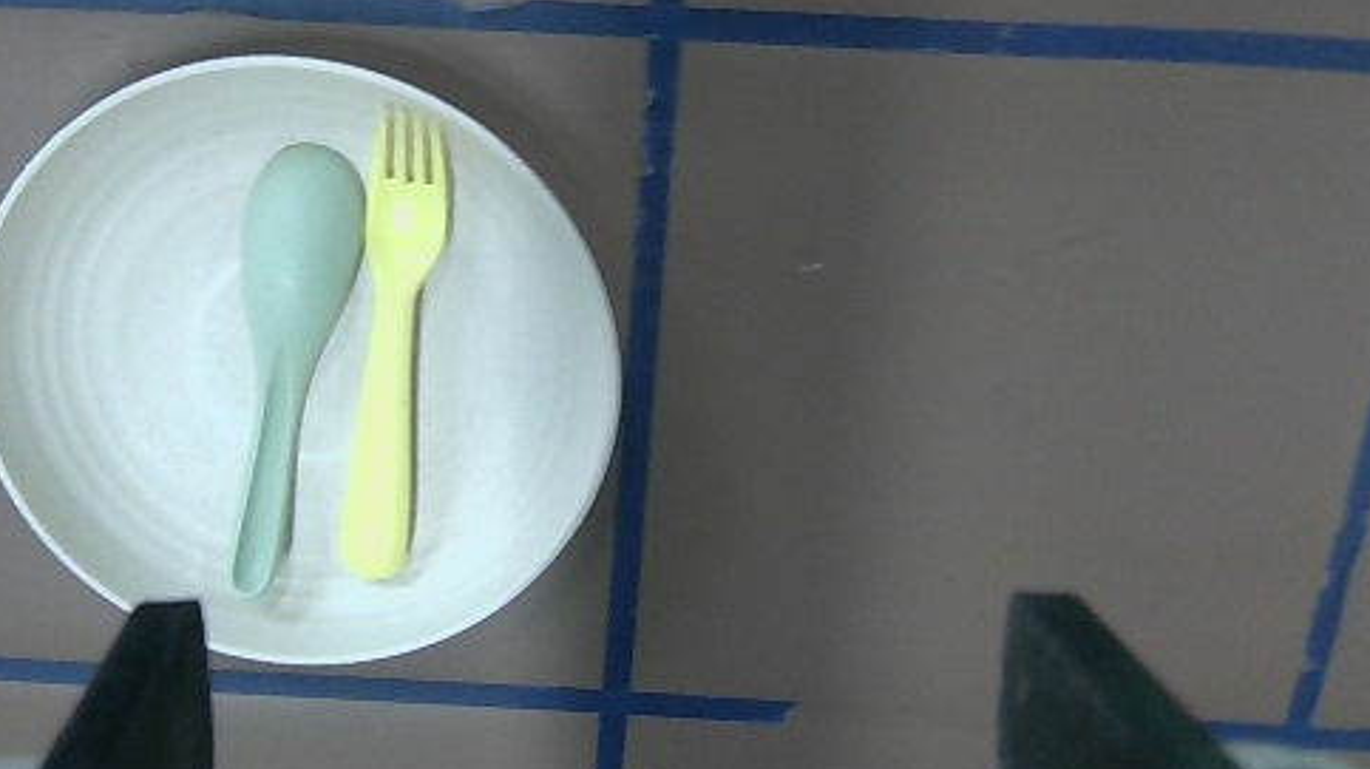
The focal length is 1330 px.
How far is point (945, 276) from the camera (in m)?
0.415
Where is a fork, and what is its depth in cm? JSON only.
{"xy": [412, 194], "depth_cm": 40.0}
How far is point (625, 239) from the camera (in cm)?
41.5
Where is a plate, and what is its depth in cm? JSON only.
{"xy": [109, 353], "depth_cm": 42.9}
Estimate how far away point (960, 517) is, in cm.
44.1
